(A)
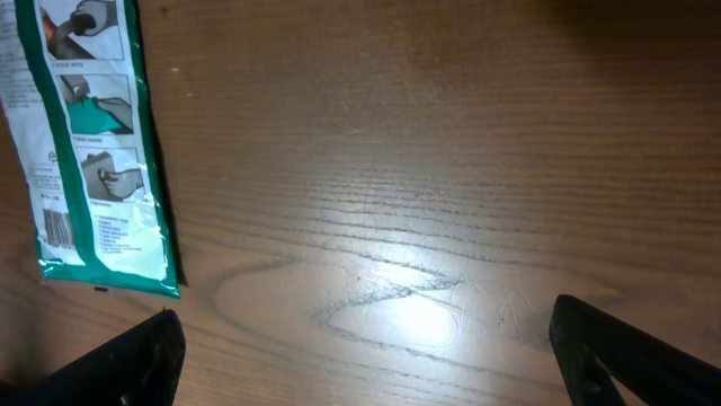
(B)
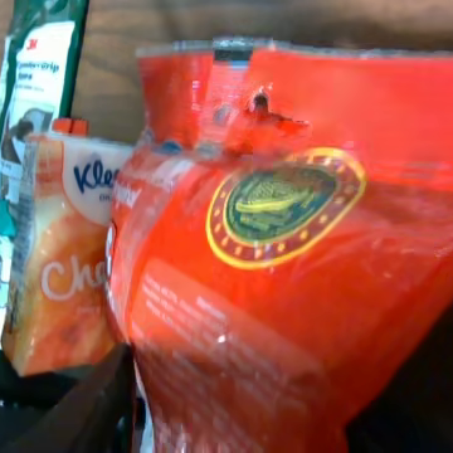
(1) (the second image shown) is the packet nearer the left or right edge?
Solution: right
